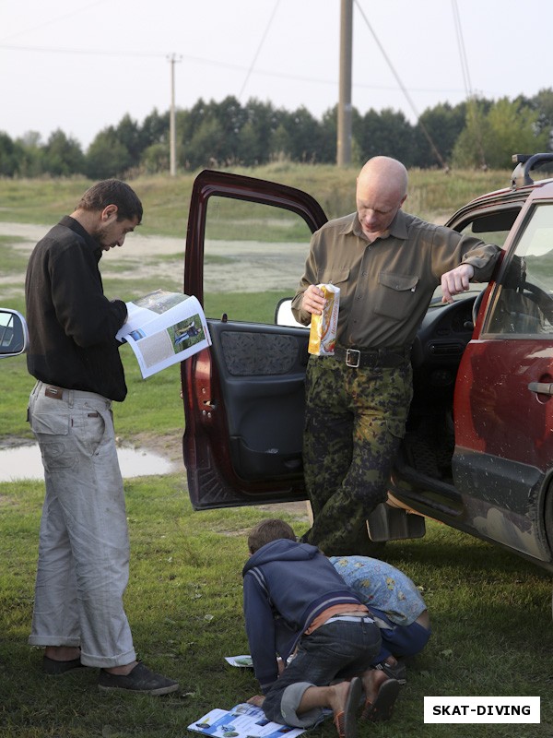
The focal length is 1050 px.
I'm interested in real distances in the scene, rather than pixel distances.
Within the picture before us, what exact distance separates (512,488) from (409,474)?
1.06 m

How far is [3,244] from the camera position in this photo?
69.3 feet

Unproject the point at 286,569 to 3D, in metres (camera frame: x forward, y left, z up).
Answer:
(3.80, -0.03, -0.72)

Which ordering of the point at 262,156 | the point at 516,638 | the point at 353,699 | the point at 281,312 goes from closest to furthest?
the point at 353,699 → the point at 516,638 → the point at 281,312 → the point at 262,156

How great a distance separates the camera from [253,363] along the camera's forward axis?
16.4 ft

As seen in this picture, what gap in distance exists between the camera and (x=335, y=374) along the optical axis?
476 centimetres

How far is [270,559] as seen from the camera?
12.6 feet

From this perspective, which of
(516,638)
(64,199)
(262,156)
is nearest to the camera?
(516,638)

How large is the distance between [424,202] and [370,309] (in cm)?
2019

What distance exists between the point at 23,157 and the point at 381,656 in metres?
60.7

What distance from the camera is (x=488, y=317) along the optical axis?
4391 millimetres

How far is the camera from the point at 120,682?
13.1 ft

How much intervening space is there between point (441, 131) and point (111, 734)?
67772 mm

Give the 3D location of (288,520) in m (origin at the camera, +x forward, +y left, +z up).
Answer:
(6.73, -0.07, -0.97)

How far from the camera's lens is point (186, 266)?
4867 mm

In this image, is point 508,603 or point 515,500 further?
point 508,603

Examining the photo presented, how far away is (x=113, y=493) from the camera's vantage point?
4.02m

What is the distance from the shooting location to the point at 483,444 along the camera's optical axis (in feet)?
13.9

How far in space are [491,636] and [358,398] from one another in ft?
3.88

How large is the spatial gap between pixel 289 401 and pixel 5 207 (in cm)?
2748

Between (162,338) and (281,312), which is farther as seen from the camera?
(281,312)

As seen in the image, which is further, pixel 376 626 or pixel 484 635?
pixel 484 635

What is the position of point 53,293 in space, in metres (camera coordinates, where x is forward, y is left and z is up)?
(3.82, 0.81, 0.27)
